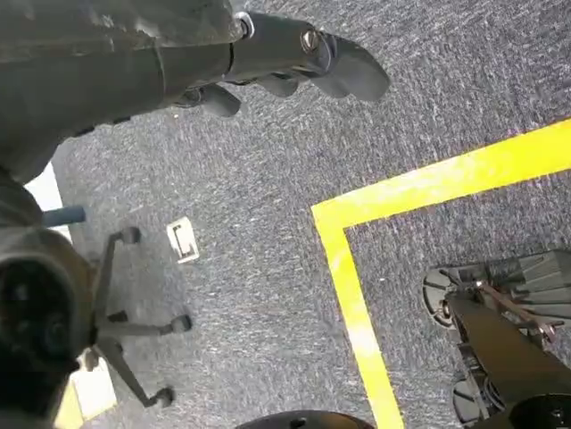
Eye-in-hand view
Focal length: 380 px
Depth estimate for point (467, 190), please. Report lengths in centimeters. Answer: ~53.0 centimeters
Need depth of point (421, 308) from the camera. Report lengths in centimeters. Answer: ~60.8 centimeters
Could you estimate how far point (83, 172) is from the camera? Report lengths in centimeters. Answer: ~127.6 centimeters
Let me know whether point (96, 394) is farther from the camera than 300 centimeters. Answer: no
